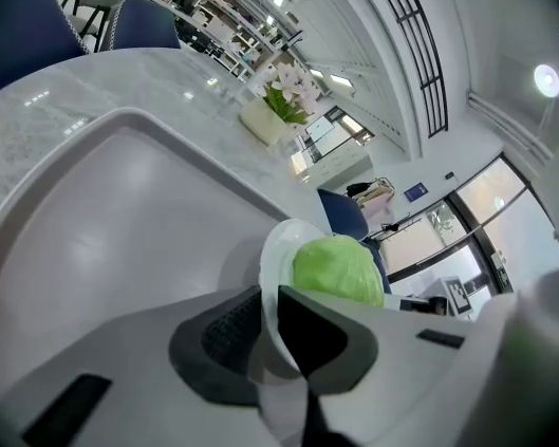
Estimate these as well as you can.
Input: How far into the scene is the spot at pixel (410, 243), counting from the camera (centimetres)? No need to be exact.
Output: 264
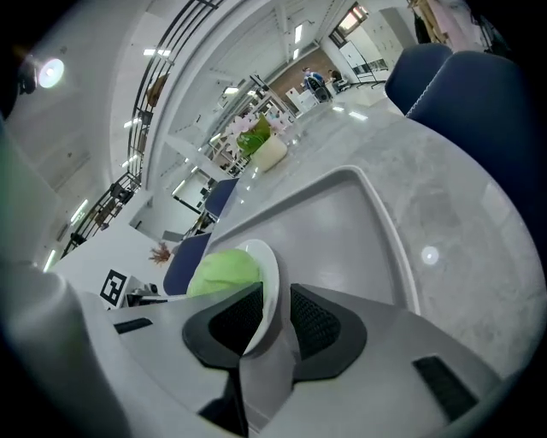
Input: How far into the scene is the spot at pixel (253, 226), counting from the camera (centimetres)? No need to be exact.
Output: 24
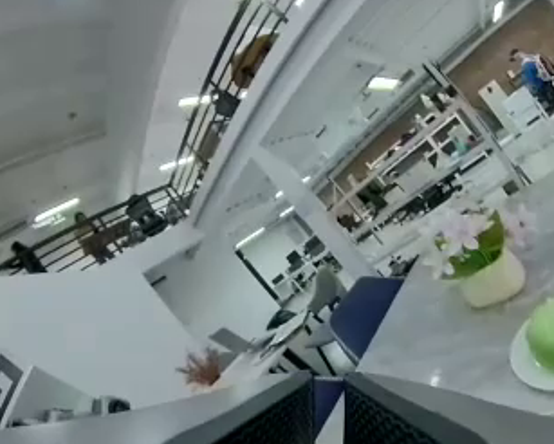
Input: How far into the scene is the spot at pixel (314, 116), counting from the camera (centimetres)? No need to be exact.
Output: 463
